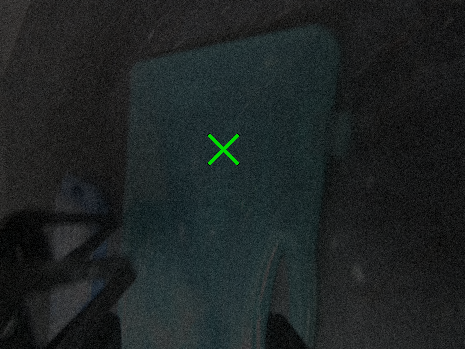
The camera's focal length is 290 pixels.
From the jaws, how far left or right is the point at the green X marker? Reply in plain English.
Approximately 15 mm to the right.
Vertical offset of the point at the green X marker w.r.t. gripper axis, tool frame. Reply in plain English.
Just 14 mm up.
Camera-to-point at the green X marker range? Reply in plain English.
Approximately 180 mm.
